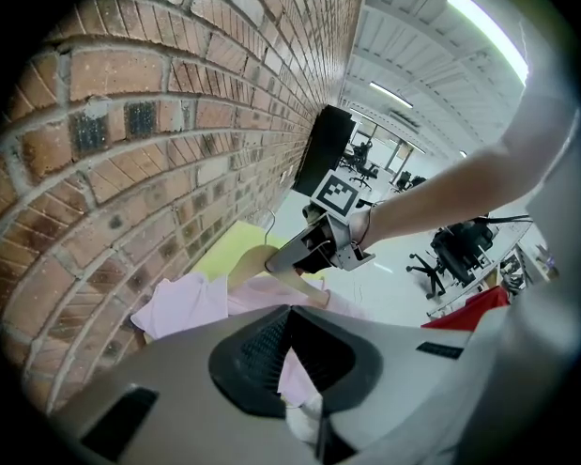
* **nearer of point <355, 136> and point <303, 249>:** Point <303, 249>.
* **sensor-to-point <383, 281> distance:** 48 in.
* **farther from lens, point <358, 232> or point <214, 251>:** Point <214, 251>.
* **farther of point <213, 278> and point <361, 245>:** Point <213, 278>.
